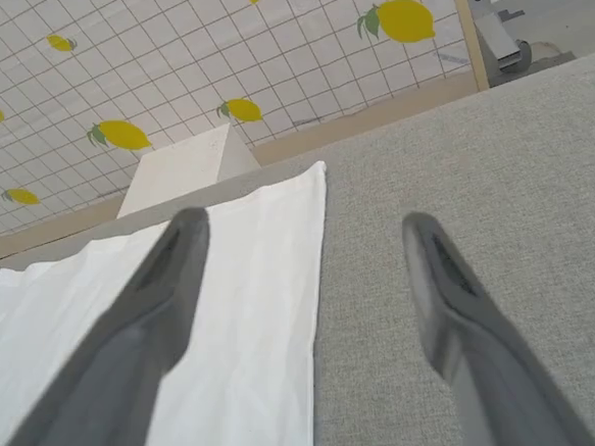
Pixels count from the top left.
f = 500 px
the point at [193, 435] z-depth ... 279 mm.
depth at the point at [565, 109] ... 320 mm.
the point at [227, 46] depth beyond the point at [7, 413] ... 492 mm.
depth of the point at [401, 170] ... 348 mm.
